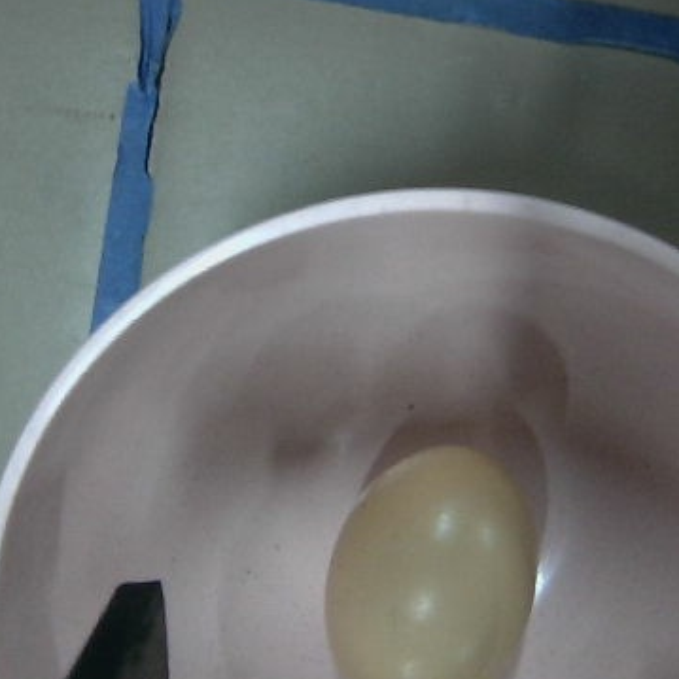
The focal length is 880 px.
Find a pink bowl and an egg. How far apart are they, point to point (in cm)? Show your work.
Pink bowl: at (199, 452), depth ≈ 18.8 cm
Egg: at (432, 568), depth ≈ 17.2 cm
Offset across the image ≈ 5.2 cm
Depth offset = 18.8 - 17.2 = 1.6 cm
Distance = √(offset across the image² + depth offset²) = √(5.2² + 1.6²) = 5.4 cm
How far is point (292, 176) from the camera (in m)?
0.20
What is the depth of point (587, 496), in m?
0.20
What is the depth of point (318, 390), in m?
0.20
